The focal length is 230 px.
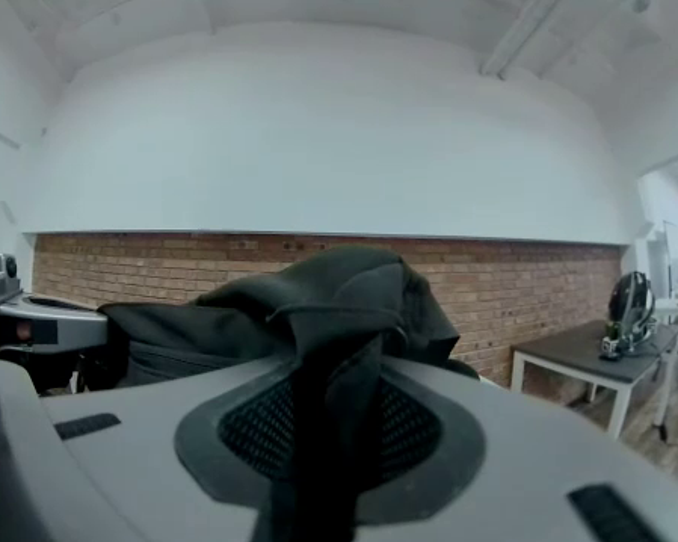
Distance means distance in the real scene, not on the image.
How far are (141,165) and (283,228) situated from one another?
962 millimetres

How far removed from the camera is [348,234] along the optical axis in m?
1.081

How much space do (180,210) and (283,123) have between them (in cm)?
71.2

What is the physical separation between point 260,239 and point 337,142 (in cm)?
65.1

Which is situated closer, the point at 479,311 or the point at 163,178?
the point at 163,178

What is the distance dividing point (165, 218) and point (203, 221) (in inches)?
9.06

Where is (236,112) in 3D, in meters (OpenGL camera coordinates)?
(-0.578, 0.875, -1.024)

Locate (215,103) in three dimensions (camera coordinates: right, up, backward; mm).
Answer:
(-726, 960, -1013)

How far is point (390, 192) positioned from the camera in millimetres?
1079

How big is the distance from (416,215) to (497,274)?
0.672 m

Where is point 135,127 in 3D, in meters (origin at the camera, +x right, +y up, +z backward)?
(-1.294, 0.867, -0.963)

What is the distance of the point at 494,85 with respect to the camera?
1.172 metres

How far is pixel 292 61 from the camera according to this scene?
1061mm

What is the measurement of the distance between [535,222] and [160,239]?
7.392ft

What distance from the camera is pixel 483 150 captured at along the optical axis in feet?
3.716

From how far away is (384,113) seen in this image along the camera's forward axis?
1.092 m

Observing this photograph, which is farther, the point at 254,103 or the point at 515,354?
the point at 515,354

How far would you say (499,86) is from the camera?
1174 millimetres

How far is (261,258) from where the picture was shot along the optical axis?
1.151m

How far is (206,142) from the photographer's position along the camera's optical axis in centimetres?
100.5

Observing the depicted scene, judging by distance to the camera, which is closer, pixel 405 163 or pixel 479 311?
pixel 405 163
